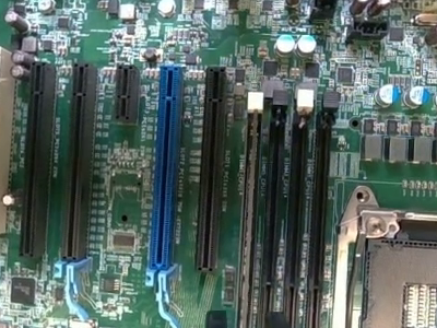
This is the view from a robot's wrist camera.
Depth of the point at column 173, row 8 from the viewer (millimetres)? 200 mm
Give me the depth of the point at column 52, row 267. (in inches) 8.0 in
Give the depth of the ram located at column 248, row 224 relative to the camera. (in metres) 0.194 m
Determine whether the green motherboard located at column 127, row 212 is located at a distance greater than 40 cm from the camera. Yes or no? No
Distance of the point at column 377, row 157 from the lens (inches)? 7.4 in
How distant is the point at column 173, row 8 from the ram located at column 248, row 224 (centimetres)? 10.6 cm
